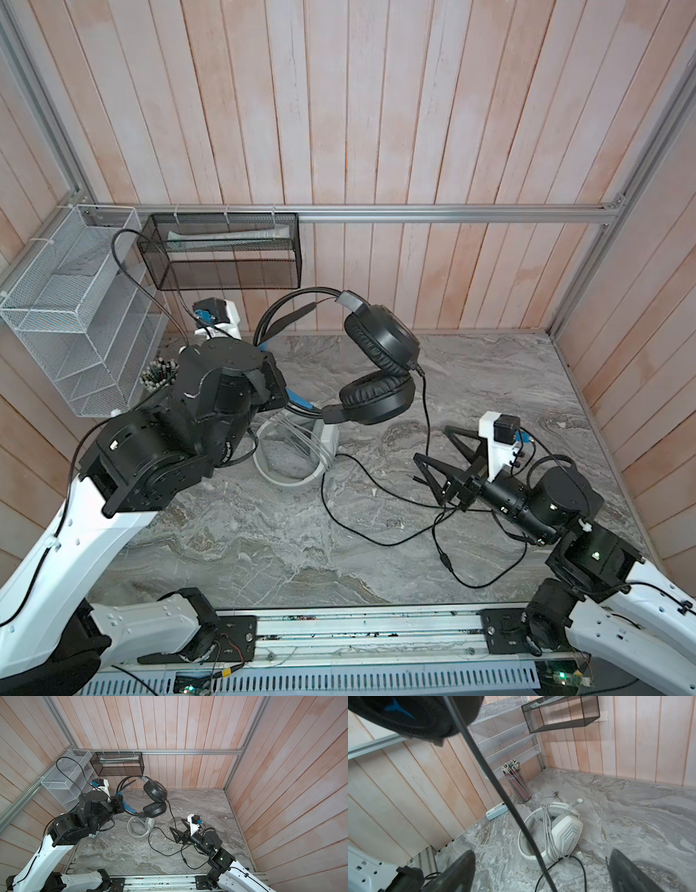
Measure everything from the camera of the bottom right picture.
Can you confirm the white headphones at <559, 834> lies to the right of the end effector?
Yes.
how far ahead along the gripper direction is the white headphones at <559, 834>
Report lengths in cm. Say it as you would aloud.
Twenty centimetres.
